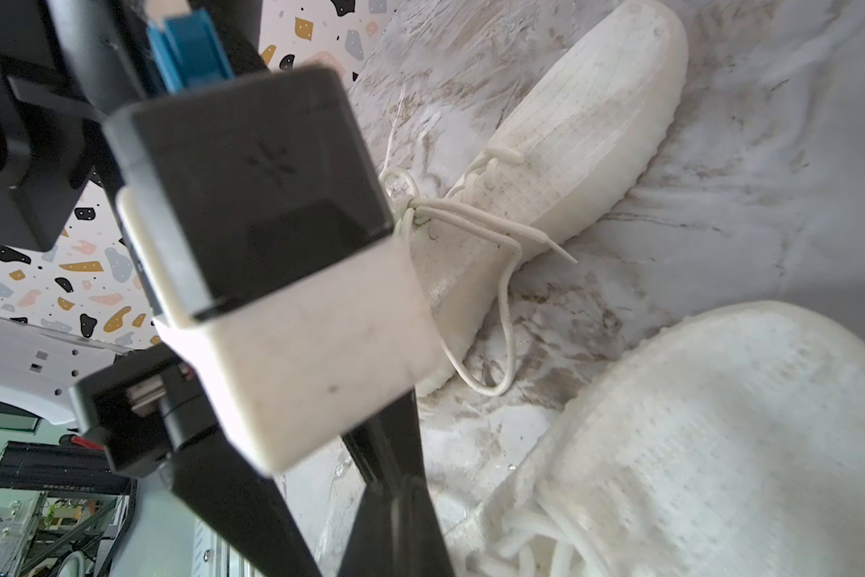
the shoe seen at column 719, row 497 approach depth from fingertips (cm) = 1.3
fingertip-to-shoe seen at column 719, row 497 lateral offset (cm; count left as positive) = -9.0
